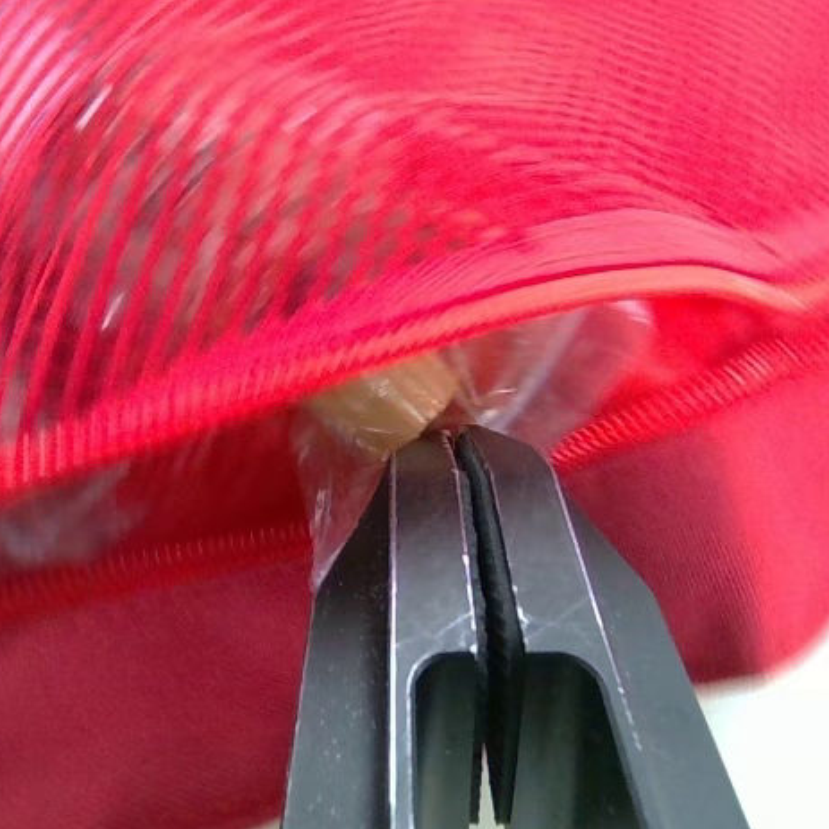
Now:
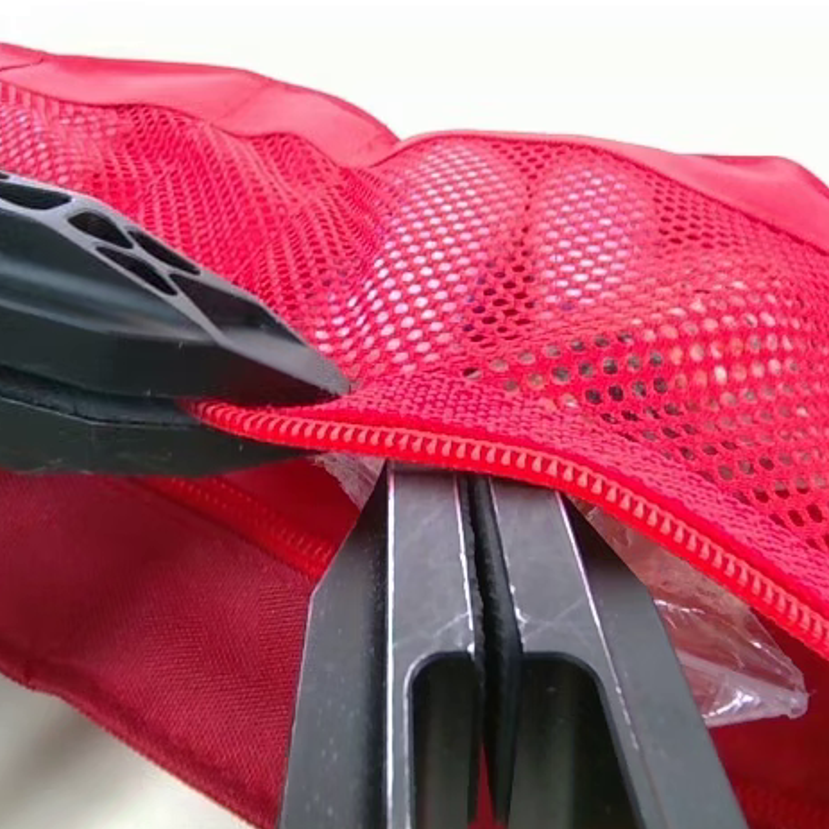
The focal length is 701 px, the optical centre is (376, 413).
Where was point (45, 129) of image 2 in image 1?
out of view
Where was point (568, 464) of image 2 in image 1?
moved
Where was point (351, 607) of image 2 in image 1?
on the gripper
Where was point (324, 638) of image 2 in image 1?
on the gripper
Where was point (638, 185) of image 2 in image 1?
out of view
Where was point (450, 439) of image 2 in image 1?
moved
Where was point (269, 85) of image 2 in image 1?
out of view
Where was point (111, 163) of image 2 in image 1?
out of view
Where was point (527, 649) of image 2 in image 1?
on the gripper
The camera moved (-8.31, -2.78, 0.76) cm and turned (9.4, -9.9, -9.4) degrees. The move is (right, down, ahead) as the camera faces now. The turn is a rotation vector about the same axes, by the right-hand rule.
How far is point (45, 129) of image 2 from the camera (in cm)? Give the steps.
In image 1: out of view, so can't triangulate
Depth by eye ≈ 17.8 cm
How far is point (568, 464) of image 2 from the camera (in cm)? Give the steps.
In image 1: it moved, so can't triangulate
Depth by eye ≈ 7.4 cm
